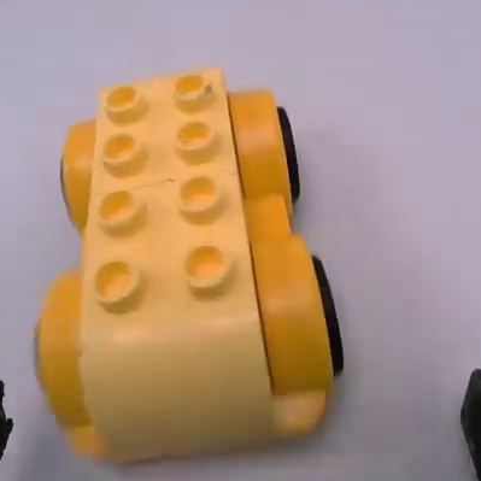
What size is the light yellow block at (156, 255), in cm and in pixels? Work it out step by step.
Physical size ≈ 7.9 cm
Opposite edges: (131, 87), (186, 452)
Size in pixels = √((186 − 131)² + (452 − 87)²) = 369 px
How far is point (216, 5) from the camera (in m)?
0.204
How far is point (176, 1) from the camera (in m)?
0.210
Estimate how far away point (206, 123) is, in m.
0.102
